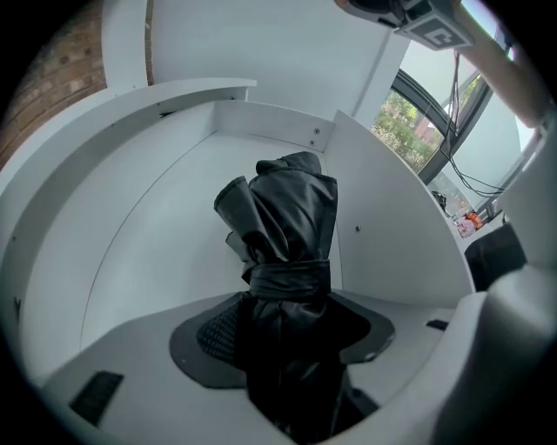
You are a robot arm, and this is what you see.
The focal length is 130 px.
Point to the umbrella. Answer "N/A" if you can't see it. (286, 227)
